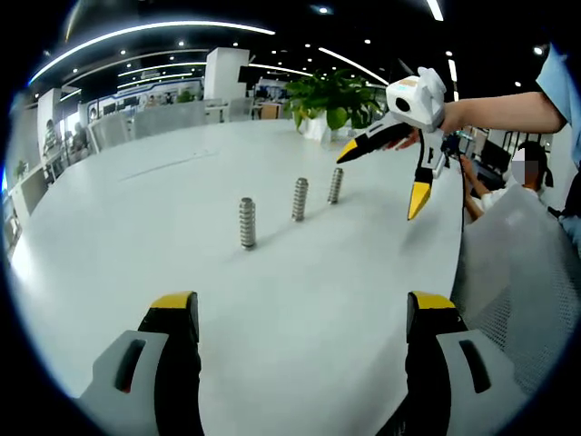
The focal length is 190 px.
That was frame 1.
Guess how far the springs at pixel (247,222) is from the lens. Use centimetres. 18.4 centimeters
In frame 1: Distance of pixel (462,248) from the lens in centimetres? 23.8 centimeters
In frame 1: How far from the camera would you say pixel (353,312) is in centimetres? 14.9 centimeters
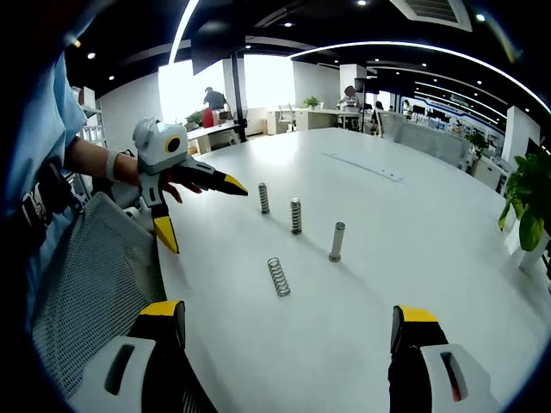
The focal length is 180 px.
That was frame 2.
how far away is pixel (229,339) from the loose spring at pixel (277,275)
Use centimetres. 9.9 centimeters
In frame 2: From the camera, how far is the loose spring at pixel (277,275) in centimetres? 22.0 centimeters
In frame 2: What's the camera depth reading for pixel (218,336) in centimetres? 15.9 centimeters
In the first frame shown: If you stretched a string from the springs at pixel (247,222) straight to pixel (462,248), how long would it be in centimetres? 33.9 centimeters
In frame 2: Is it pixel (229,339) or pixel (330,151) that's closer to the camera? pixel (229,339)
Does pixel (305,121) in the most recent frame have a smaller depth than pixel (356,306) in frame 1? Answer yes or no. no
